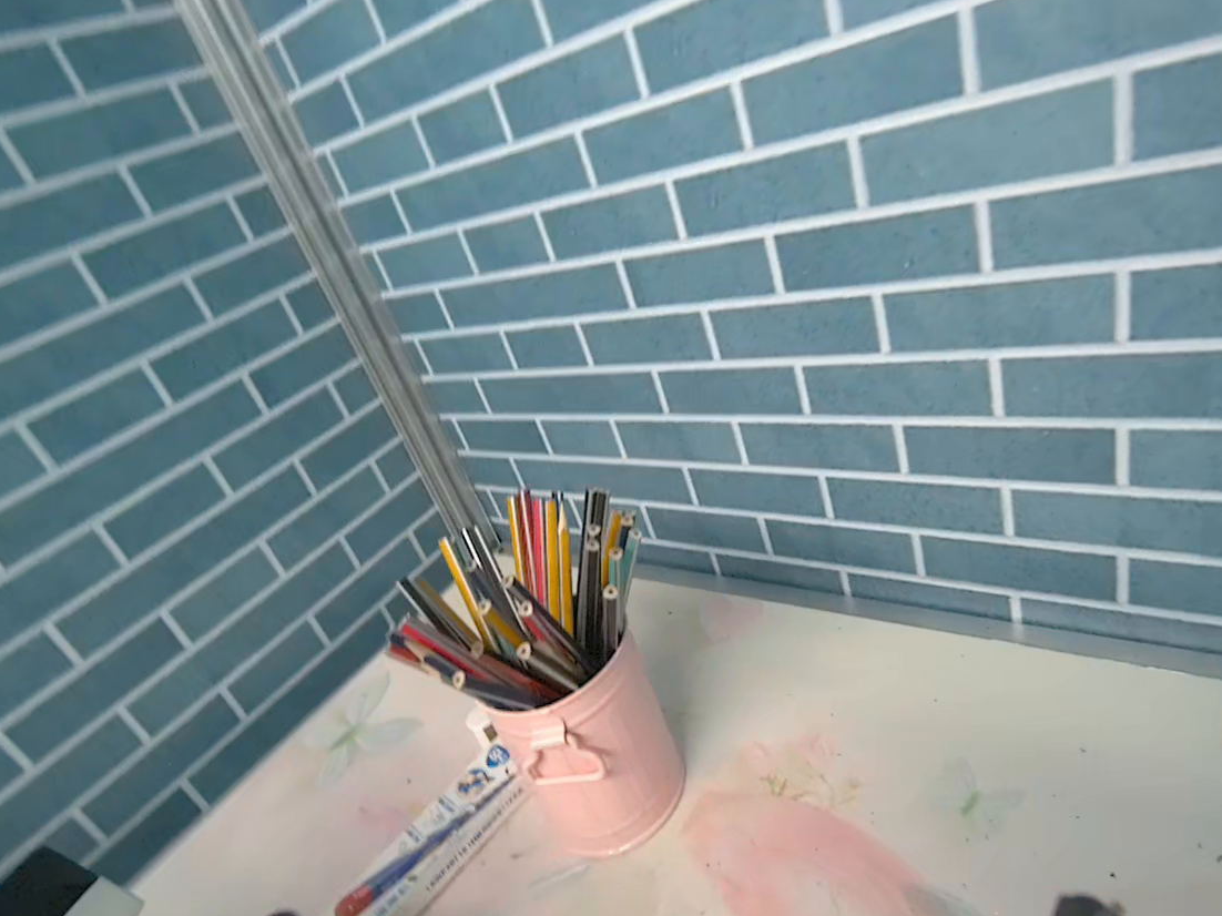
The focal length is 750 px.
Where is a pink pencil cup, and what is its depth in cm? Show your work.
Pixel: (597, 749)
Edges: (533, 790), (665, 722)
Span in pixels = sqrt((665 - 533)^2 + (790 - 722)^2) = 148 px
True span ≈ 8.4 cm
Depth = focal length * true span / span in pixels = 750 * 8.4 / 148 = 42.6 cm
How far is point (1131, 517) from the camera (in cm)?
43.4
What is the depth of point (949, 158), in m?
0.384
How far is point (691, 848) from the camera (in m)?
0.436
